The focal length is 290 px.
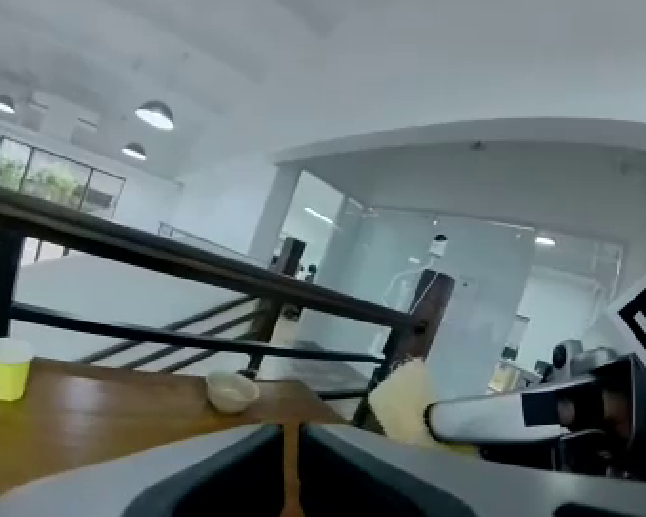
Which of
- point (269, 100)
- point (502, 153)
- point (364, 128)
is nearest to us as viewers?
point (364, 128)

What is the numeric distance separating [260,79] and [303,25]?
3.910ft

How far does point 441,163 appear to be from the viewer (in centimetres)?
364.0

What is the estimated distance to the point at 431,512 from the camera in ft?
0.16

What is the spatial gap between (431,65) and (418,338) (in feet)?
7.00

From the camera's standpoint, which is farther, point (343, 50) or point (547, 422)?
point (343, 50)

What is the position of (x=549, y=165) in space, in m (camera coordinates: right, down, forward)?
(2.496, -1.057, 2.756)

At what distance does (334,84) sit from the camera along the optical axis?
117.50 inches

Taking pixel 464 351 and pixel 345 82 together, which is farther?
pixel 464 351

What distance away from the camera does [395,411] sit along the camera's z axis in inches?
6.92

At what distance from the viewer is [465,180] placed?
12.094 ft

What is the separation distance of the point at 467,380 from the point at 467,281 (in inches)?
50.55

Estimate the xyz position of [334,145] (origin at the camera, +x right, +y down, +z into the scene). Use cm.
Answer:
(13.3, -119.3, 299.6)

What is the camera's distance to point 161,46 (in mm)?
3221

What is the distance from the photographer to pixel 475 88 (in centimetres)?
181.2

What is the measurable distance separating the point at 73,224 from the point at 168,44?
4.31 meters

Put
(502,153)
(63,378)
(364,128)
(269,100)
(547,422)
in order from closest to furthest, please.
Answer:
(547,422)
(63,378)
(364,128)
(502,153)
(269,100)

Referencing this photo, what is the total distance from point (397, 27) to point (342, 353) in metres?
3.05

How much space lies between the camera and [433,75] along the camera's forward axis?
209.9 cm

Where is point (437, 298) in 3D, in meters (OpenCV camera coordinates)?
(0.674, 0.227, 1.647)

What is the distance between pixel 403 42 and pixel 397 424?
10.366 feet

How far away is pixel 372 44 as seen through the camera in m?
2.67
